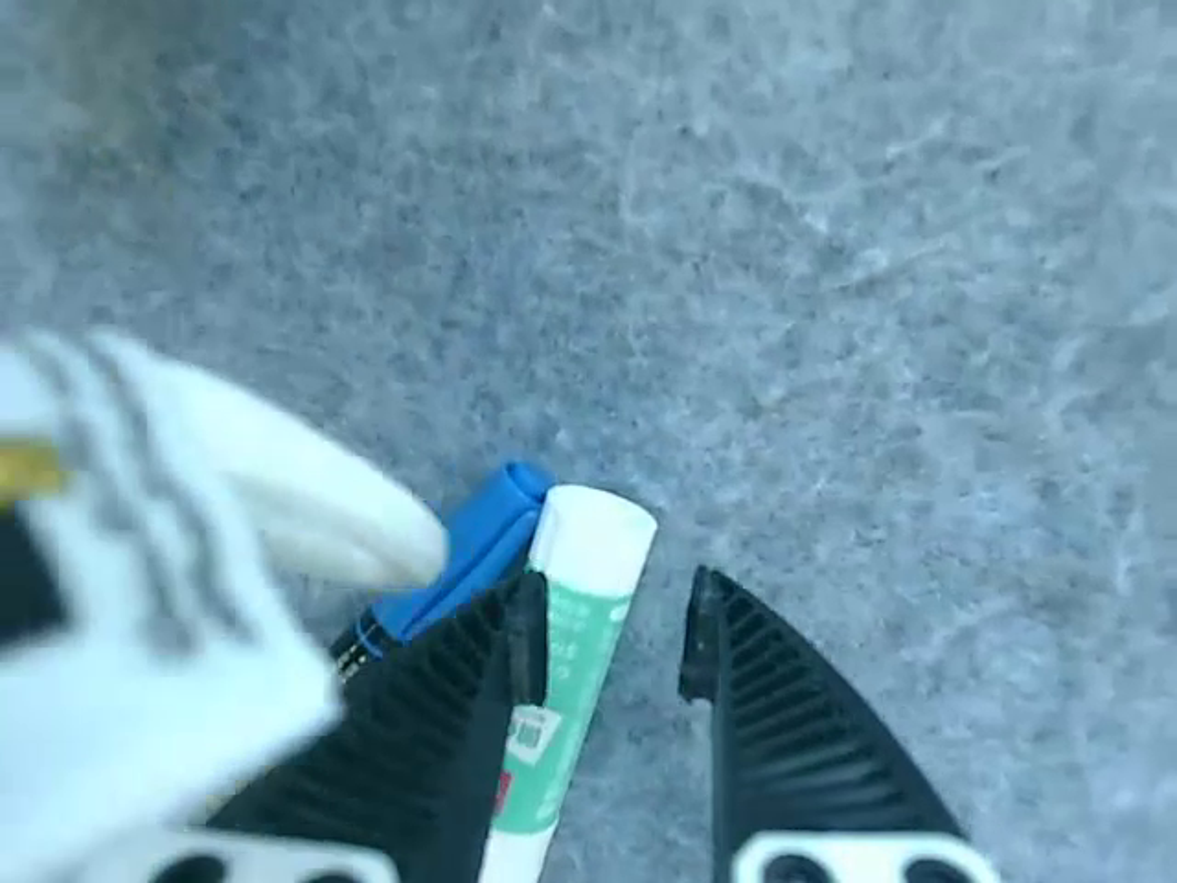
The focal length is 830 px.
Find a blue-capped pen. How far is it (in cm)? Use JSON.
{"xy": [491, 525], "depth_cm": 14.9}
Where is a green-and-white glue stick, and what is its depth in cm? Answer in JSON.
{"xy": [591, 547], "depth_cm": 14.1}
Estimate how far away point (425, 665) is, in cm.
10.5
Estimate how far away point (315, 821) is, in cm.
7.9
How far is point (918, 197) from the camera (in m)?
0.136
